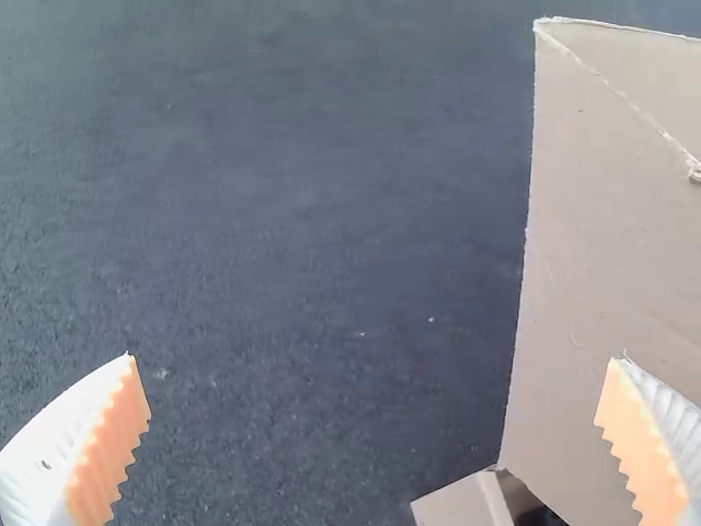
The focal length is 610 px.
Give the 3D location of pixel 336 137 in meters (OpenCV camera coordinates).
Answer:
(-0.023, -0.078, 0.339)

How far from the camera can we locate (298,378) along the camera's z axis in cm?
26.7

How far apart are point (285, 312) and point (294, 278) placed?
0.74 inches

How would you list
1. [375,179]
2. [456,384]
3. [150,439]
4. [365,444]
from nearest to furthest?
[150,439] → [365,444] → [456,384] → [375,179]

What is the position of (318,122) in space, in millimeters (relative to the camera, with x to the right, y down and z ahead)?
(-35, -89, 343)

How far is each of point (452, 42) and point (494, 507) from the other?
340 mm

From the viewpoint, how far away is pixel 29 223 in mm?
273

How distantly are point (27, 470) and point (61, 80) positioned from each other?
325 mm

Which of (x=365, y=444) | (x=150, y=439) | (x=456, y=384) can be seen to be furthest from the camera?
(x=456, y=384)

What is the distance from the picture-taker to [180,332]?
0.27 metres

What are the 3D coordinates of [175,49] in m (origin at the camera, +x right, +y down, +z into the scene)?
(-0.133, -0.148, 0.353)

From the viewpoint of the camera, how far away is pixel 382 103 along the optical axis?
36.1 centimetres

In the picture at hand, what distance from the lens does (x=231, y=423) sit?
0.25 m

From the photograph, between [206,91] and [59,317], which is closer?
[59,317]

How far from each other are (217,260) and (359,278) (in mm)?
71

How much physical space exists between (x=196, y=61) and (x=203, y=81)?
2.1 cm

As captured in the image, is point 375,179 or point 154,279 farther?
point 375,179

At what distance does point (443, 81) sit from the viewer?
383mm

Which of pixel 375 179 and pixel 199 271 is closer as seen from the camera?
pixel 199 271

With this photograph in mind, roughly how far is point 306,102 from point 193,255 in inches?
4.84

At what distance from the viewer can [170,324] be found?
26.6cm

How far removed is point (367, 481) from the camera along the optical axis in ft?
0.82

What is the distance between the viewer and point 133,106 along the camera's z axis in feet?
1.06
